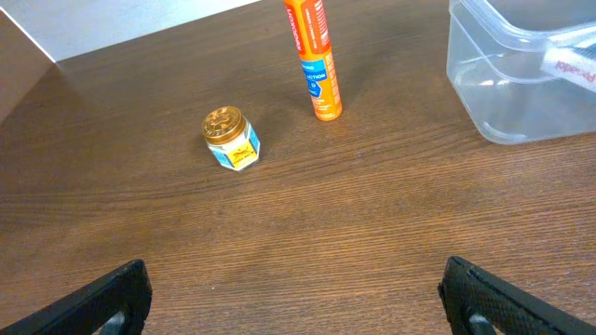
**Question:** Could a parallel gripper set to 90 mm close around the jar? True or false?
**Answer:** true

**Question:** how long the jar is? A rough figure will do. Tell me briefly.
**Answer:** Roughly 60 mm.

**Question:** Estimate the camera's range to the orange tube. A rough figure will do. Tell me briefly.
**Answer:** Roughly 227 mm.

**Question:** How far is it from the jar @ (x=228, y=131) over to the orange tube @ (x=311, y=20)? A rough figure will do. Tell me briefly.
**Answer:** Close to 112 mm.

**Question:** How far does the camera sit from the jar? A rough figure will do. Tell me briefly.
**Answer:** 261 mm from the camera.

